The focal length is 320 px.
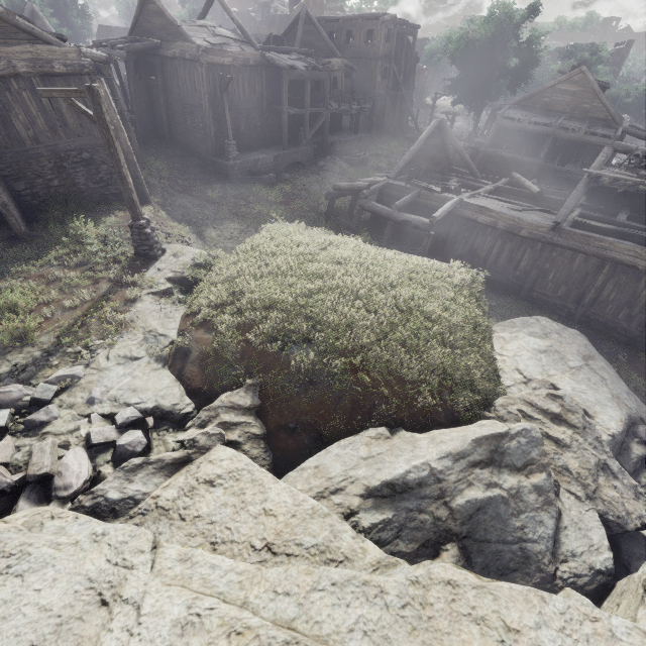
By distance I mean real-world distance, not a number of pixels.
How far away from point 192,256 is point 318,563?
10047 mm

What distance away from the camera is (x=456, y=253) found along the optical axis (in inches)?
703

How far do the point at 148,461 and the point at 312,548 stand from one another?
3310 millimetres

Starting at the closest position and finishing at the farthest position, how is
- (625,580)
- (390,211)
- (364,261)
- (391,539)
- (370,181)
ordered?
1. (391,539)
2. (625,580)
3. (364,261)
4. (390,211)
5. (370,181)

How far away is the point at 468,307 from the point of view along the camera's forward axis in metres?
9.77

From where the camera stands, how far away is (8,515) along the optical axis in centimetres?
532

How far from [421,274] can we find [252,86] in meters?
21.7

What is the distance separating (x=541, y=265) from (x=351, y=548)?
1557 centimetres

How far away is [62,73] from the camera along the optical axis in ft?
39.5

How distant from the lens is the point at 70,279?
9883mm

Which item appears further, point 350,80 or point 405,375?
point 350,80

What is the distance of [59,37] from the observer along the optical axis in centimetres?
1228

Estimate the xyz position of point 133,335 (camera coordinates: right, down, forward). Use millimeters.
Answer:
(-4871, 325, 8312)

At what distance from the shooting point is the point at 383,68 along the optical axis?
3142 cm

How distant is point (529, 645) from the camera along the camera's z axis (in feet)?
11.7

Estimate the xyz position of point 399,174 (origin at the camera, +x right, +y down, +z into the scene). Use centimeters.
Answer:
(464, -907, 1967)

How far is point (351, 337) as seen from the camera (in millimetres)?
8164

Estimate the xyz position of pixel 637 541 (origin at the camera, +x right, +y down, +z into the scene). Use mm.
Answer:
(7259, 5045, 7457)

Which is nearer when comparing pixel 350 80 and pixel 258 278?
pixel 258 278

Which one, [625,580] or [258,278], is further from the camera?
[258,278]

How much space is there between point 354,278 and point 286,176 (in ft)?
58.1

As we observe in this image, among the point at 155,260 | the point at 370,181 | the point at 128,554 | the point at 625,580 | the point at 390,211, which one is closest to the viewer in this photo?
the point at 128,554

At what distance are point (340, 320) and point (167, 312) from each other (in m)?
5.04
